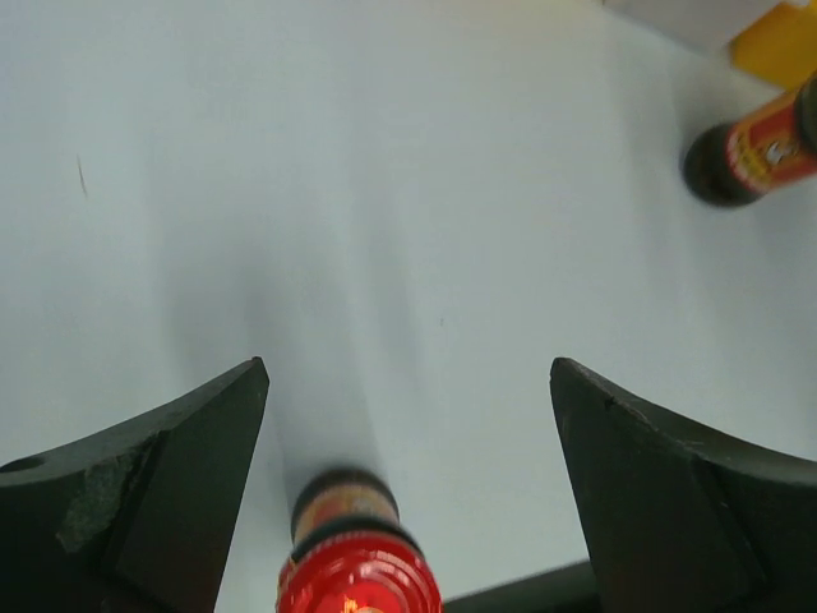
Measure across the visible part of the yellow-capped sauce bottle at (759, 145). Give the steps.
True size: about 5.3 cm
Endpoints: (745, 118), (780, 187)
Size in pixels = sqrt((780 - 745)^2 + (187 - 118)^2) = 77 px
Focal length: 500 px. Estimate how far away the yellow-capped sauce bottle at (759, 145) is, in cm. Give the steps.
Depth = focal length * true size / size in pixels = 500 * 5.3 / 77 = 34.4 cm
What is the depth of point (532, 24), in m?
0.376
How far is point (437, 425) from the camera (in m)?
0.338
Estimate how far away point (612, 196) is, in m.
0.376
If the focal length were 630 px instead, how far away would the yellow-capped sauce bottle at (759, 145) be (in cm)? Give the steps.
Depth = focal length * true size / size in pixels = 630 * 5.3 / 77 = 43.4 cm
